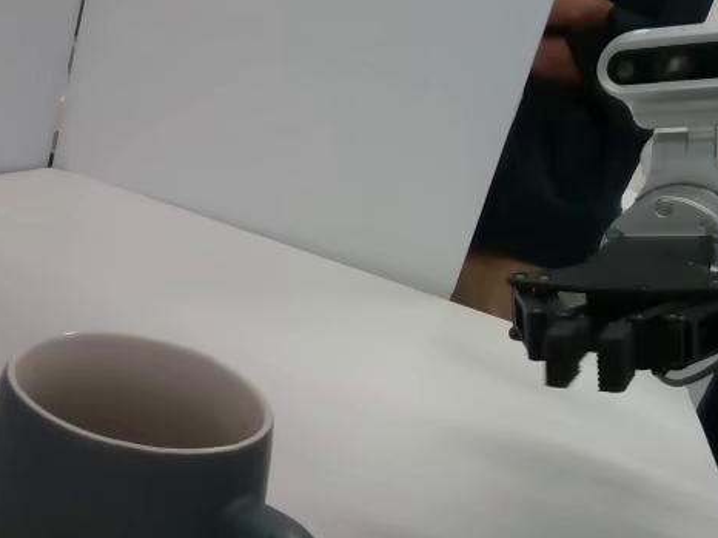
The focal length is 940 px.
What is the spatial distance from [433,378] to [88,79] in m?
0.460

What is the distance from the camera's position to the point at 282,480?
0.434 meters

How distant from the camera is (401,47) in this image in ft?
2.625

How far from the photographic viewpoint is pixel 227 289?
68.5cm

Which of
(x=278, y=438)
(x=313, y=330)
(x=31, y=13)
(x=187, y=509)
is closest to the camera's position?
(x=187, y=509)

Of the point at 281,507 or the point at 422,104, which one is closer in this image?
the point at 281,507

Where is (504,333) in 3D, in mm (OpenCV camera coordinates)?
(120, 54, 788)

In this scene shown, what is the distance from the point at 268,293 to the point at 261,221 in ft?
0.563

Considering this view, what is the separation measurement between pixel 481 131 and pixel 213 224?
256 mm

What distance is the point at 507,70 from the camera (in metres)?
0.785

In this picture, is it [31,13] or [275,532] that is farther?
[31,13]

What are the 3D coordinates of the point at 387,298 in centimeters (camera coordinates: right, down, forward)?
(2.4, 2.5, 78.9)

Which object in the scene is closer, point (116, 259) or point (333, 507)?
point (333, 507)

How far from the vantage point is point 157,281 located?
0.655 meters

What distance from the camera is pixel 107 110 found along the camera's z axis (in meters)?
0.872

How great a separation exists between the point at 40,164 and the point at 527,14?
1.496ft

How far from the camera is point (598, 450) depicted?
0.591 m

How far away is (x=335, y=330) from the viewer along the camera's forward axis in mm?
668

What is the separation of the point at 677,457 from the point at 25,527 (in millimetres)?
484

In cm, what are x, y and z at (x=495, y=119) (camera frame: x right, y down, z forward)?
(11.4, -12.5, 79.6)

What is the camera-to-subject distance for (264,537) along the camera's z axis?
0.813 feet

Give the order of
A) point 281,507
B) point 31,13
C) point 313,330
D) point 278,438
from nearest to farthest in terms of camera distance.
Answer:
point 281,507 → point 278,438 → point 313,330 → point 31,13
